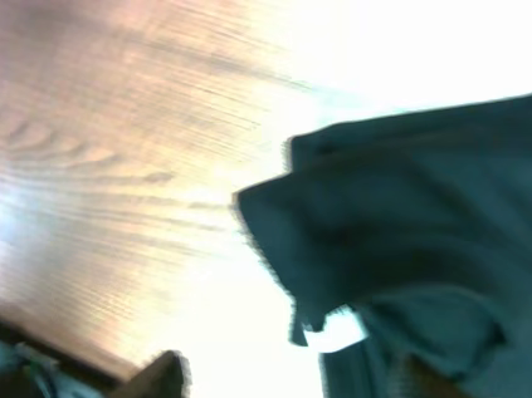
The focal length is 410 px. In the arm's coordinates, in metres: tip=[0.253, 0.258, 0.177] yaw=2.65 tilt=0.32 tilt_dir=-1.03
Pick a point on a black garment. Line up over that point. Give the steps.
Black garment: at (440, 220)
Going straight down, the gripper lands at: (365, 212)
Offset right in the picture ≈ 0.045 m
Offset up in the picture ≈ -0.003 m
Picture right, in the arm's axes = (cos(yaw), sin(yaw)) = (cos(2.65), sin(2.65)) = (-0.882, 0.472)
Picture up, in the arm's axes = (-sin(yaw), cos(yaw)) = (-0.472, -0.882)
Move = offset right * picture right + offset up * picture up = 0.045 * (-0.882, 0.472) + (-0.003) * (-0.472, -0.882) = (-0.038, 0.024) m
New position = tip + move = (0.253, 0.258) + (-0.038, 0.024) = (0.215, 0.282) m
Distance to move = sqrt((-0.038)^2 + 0.024^2) = 0.045 m
Lined up already (within 0.02 m)? 0.045 >= 0.02, so no
